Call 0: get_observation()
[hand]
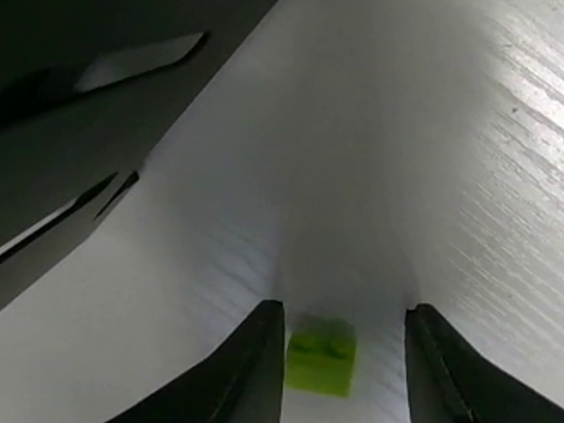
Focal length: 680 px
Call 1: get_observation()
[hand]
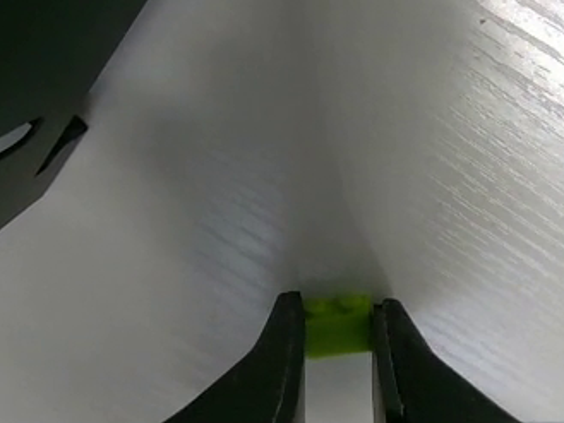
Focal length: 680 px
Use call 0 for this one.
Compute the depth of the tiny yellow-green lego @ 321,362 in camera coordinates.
15.4 cm.
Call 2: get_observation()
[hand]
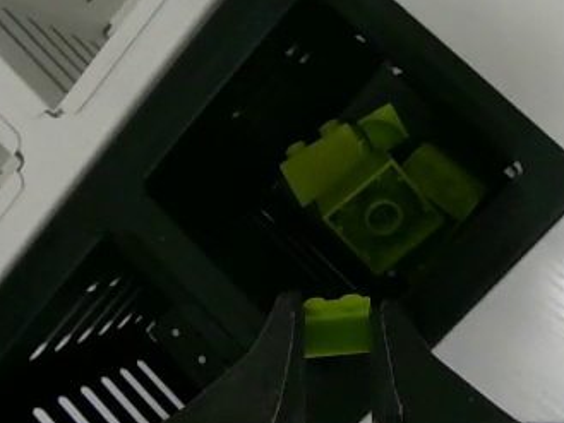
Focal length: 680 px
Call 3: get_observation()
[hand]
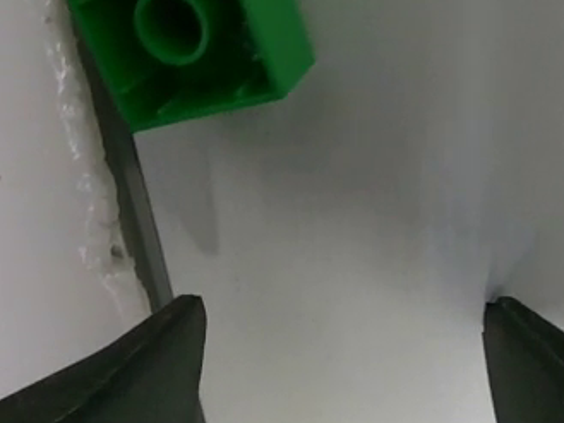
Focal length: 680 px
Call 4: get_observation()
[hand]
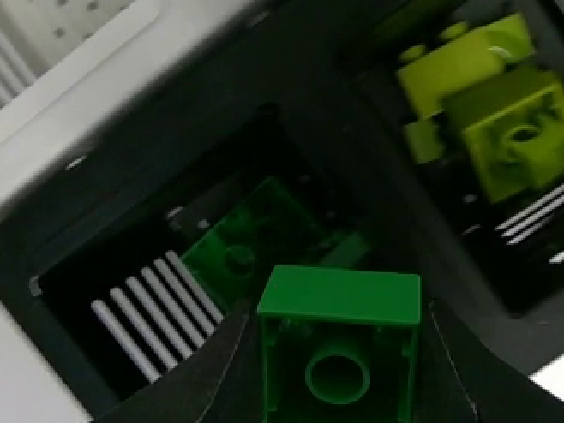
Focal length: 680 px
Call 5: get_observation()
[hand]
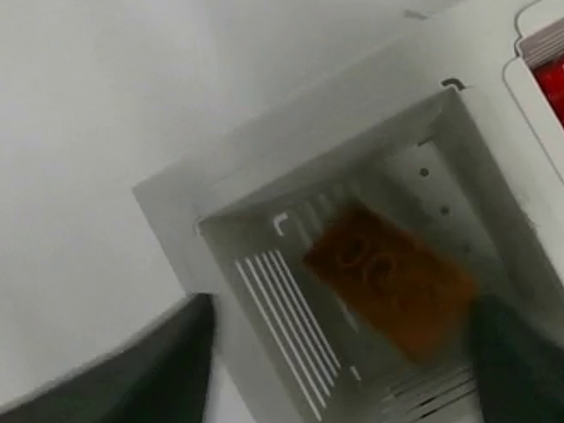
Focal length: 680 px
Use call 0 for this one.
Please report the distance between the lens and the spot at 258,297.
15.6 cm.
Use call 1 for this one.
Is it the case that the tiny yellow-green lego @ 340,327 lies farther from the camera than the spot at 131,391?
No.
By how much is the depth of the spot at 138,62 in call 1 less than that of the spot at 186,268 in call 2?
6.1 cm.
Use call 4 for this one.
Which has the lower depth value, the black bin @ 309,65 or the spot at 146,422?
The spot at 146,422.
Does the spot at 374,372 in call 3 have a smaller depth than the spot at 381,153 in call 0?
No.
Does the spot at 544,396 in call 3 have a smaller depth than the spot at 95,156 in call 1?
Yes.
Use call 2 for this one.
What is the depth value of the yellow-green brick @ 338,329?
14.2 cm.
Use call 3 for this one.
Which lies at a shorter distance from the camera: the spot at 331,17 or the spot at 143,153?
The spot at 331,17.
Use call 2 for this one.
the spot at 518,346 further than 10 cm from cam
Yes.
